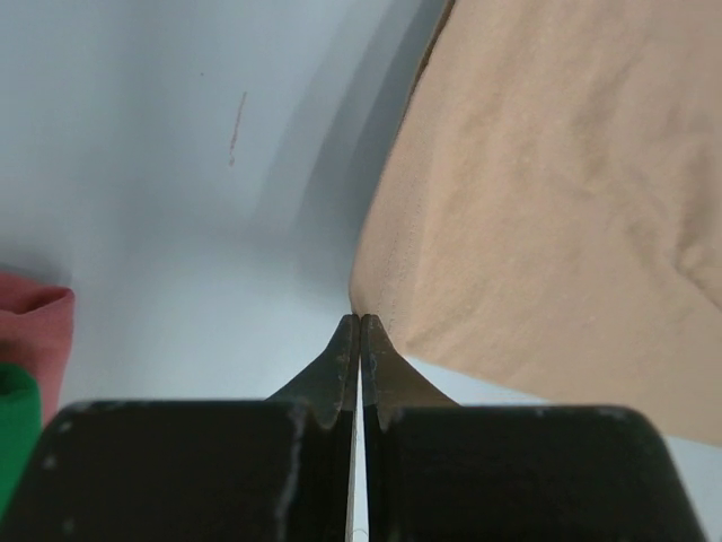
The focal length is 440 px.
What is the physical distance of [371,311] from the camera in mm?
175

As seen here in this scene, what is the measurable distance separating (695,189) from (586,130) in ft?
0.25

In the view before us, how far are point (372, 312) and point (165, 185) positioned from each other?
0.09 m

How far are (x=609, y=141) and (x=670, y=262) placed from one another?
80 millimetres

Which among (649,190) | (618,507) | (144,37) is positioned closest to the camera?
(618,507)

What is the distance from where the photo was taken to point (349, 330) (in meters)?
0.13

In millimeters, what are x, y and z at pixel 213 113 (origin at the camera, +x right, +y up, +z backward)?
(-50, 52, -148)

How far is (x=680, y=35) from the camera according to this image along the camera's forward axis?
186 mm

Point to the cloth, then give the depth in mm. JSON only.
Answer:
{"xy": [543, 192], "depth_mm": 194}

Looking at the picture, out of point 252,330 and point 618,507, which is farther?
point 252,330

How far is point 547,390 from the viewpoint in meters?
0.23

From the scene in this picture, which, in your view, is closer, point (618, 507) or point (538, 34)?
point (618, 507)

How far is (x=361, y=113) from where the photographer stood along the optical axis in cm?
16.1

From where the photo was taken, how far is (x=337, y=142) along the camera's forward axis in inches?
6.39

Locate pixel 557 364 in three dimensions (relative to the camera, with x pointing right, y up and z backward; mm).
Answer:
(102, -50, -228)

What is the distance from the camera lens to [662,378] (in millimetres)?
256

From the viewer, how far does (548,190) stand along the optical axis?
0.19 m

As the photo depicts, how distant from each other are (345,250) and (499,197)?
0.07 m
